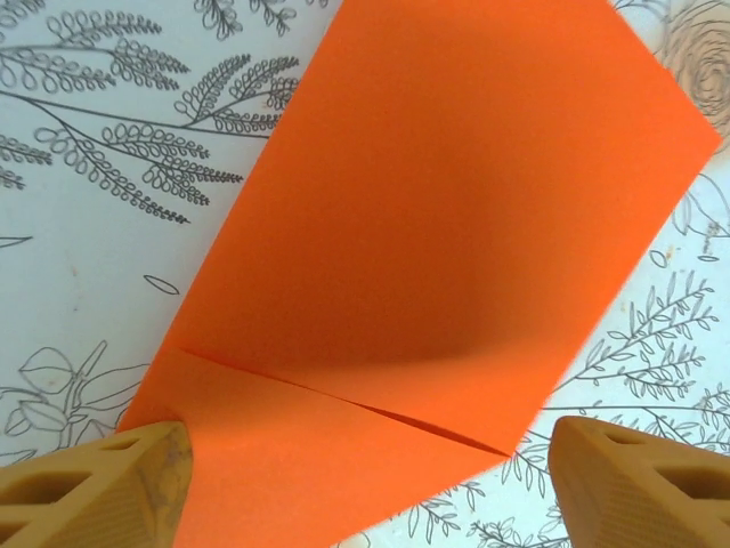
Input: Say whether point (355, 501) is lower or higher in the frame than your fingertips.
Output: Lower.
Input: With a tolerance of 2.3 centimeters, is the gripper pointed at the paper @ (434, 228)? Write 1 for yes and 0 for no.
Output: 0
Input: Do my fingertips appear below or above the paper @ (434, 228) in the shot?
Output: Below.
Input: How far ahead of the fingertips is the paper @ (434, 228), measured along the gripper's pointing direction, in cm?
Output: 2.7 centimeters.
